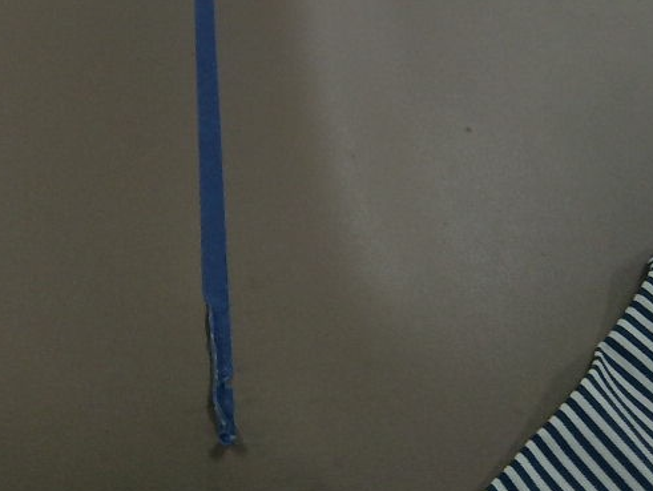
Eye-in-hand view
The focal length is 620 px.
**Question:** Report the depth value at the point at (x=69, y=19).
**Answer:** 30.7 cm, roughly.

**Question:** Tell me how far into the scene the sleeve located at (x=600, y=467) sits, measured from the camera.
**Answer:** Approximately 21.6 cm.

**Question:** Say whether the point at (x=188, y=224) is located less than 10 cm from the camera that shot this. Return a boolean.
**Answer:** false

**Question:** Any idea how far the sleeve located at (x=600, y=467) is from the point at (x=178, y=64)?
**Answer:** Just about 24.8 cm.

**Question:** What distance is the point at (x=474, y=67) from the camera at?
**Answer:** Roughly 32.2 cm.

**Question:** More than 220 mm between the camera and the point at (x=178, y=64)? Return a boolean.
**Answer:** true

